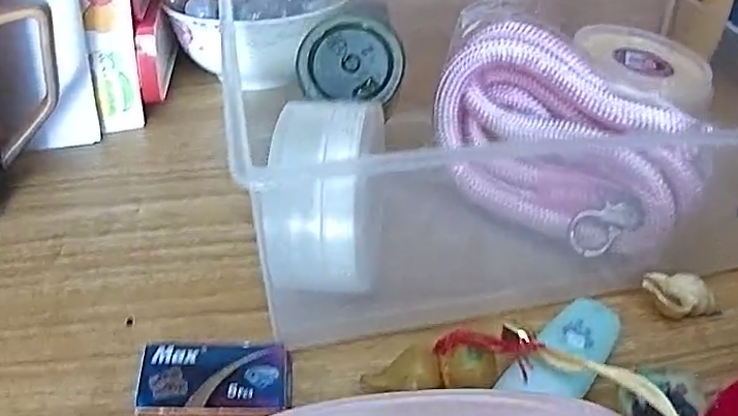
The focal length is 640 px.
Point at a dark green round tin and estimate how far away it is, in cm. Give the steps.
Position in the image: (352, 54)
Opposite edges: (298, 49), (405, 65)
Apparent span = √((405 − 298)² + (65 − 49)²) = 108 px
True span ≈ 4.0 cm
Distance = focal length × true span ÷ apparent span = 640 × 4.0 ÷ 108 = 23.7 cm
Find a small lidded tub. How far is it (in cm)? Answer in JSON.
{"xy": [642, 59], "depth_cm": 25.9}
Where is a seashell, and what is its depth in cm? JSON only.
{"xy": [683, 294], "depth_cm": 23.1}
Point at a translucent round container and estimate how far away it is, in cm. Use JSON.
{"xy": [327, 194], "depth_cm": 16.4}
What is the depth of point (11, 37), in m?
0.223
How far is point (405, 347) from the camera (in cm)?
21.3
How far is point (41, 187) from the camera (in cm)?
25.5
